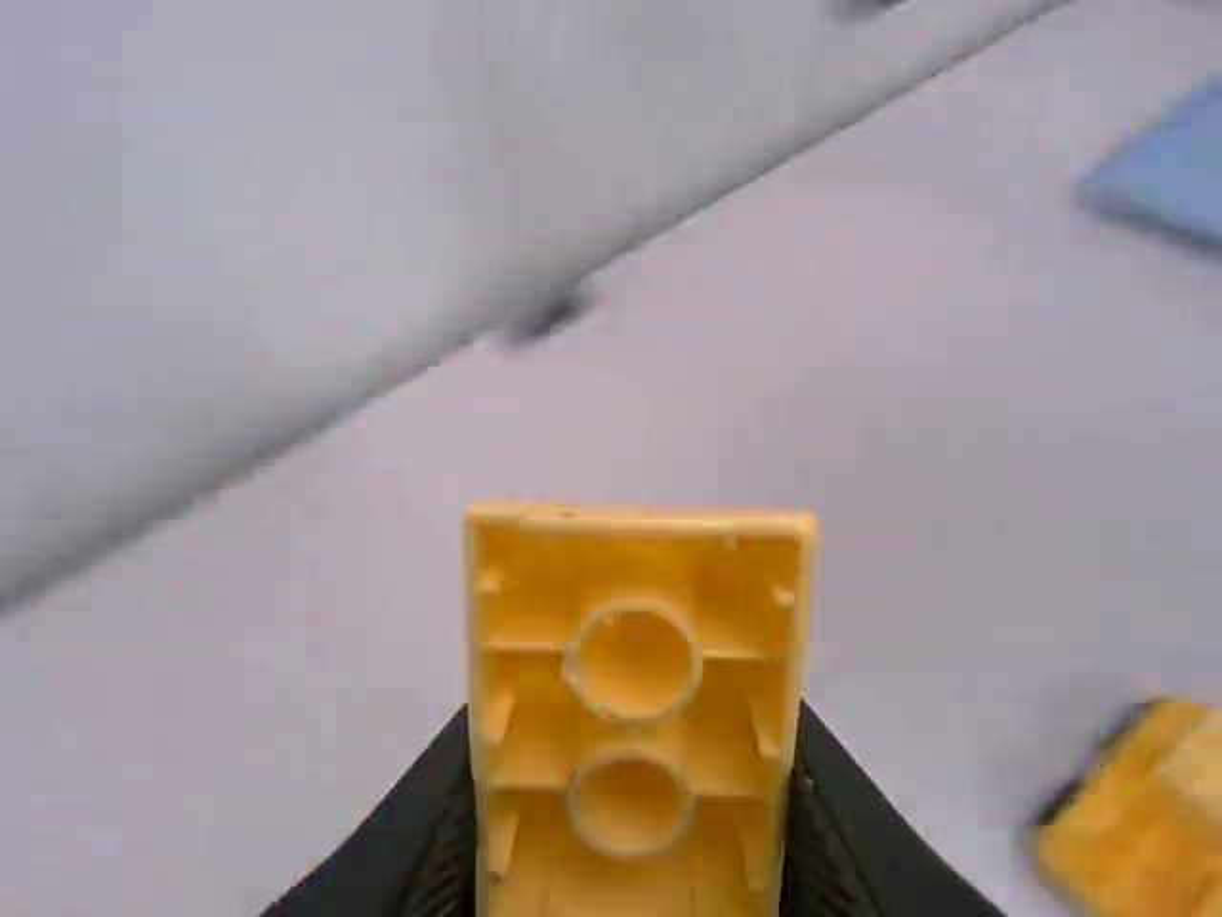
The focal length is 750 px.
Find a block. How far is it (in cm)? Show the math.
Location: (634, 698)
Endpoints: (470, 710), (797, 710)
Size in pixels = 797 − 470 = 327 px
Actual size ≈ 3.3 cm
Depth = focal length × actual size ÷ size in pixels = 750 × 3.3 ÷ 327 = 7.6 cm
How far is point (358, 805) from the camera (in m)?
0.32
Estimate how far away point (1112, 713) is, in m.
0.32
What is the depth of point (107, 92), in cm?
31.1
